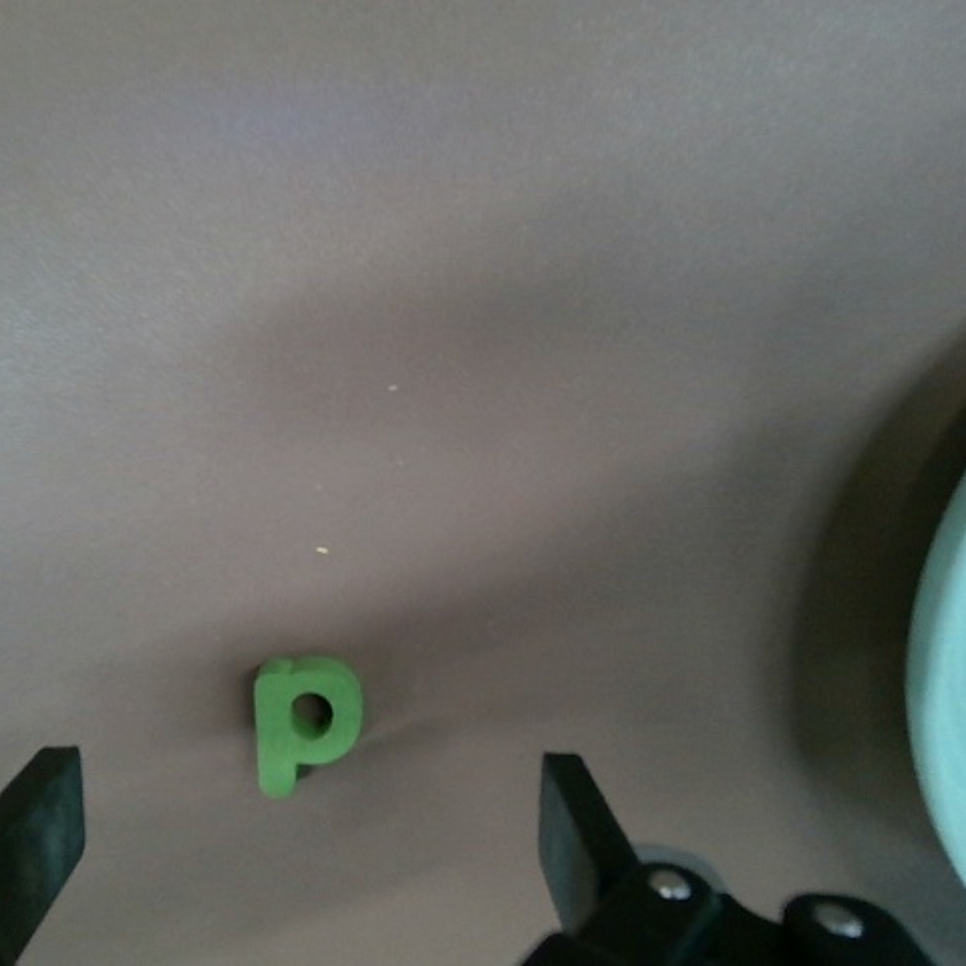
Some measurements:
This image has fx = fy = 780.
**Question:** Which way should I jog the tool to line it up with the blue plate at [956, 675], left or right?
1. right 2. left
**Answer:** 1

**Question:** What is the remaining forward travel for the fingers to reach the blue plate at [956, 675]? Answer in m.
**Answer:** 0.009m

